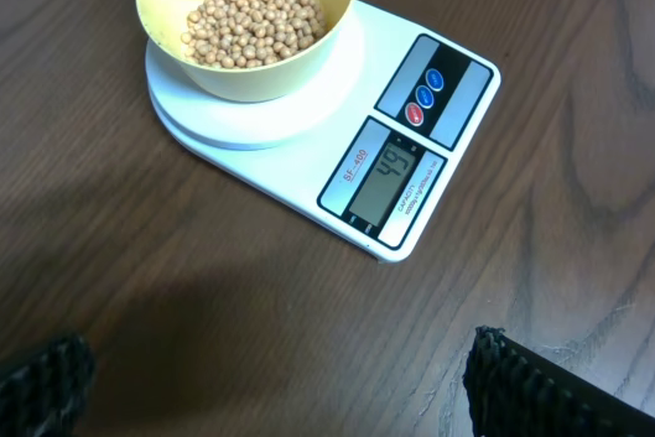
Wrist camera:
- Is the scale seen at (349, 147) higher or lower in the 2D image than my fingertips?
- higher
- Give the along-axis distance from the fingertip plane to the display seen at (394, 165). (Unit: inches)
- roughly 6.4 inches
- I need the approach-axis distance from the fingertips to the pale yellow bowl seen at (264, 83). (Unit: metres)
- roughly 0.152 metres
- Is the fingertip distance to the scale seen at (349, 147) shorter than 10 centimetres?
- no
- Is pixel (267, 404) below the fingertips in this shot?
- yes
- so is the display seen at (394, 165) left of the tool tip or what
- no
